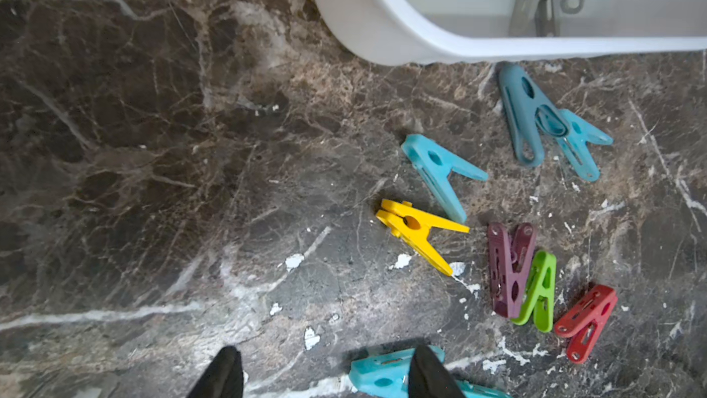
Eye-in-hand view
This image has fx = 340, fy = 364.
Can you tell me whether the coral clothespin at <581, 324> or the teal clothespin at <434, 161> is closer to the gripper's fingertips? The teal clothespin
Is the yellow clothespin at <410, 224> sitting left or right of the coral clothespin at <581, 324> in the photo? Left
Would the fingertips end up beyond the yellow clothespin at <410, 224> if the gripper moved forward exactly 20 cm? Yes
